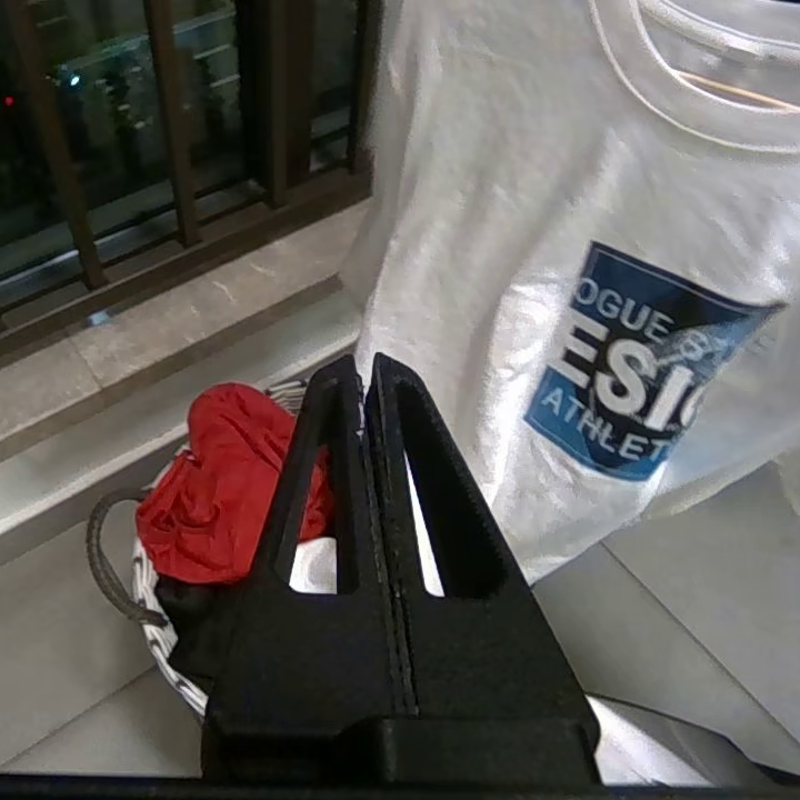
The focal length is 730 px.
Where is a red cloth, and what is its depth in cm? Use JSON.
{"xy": [201, 515], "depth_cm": 68.9}
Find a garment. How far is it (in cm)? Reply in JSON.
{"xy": [640, 237], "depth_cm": 47.2}
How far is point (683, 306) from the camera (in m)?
0.466
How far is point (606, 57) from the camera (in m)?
0.424
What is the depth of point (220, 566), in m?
0.681
